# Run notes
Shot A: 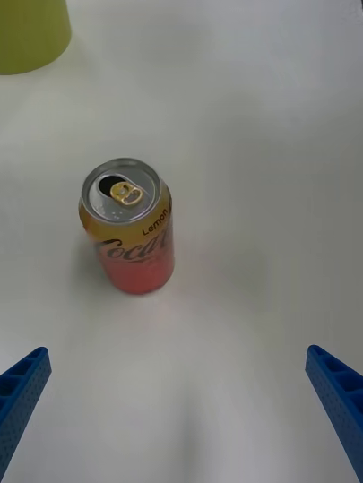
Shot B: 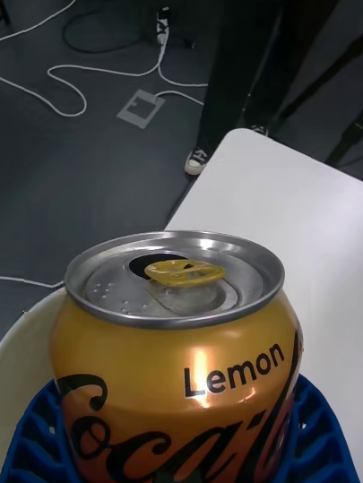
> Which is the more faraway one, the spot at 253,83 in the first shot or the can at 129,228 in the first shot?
The spot at 253,83 in the first shot
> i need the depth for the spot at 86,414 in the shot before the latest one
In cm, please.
27.9 centimetres
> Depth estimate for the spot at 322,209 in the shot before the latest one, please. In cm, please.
37.3 centimetres
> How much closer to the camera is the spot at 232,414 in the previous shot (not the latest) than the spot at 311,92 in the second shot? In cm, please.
119.3 centimetres
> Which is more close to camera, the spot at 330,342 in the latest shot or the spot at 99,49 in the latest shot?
The spot at 330,342 in the latest shot
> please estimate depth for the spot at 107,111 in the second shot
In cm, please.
170.7 centimetres
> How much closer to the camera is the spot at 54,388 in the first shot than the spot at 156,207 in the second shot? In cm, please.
119.2 centimetres
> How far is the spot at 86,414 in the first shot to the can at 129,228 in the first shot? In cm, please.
16.4 centimetres
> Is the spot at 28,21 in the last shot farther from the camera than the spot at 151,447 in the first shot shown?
Yes
